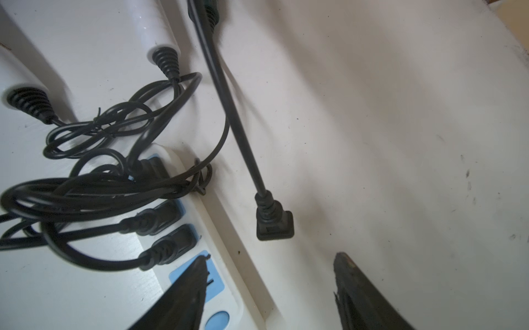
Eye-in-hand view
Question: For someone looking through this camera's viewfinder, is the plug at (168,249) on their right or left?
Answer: Left

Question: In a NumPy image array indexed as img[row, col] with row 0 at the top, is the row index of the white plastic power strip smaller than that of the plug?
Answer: No

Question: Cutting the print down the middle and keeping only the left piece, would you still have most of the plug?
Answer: Yes

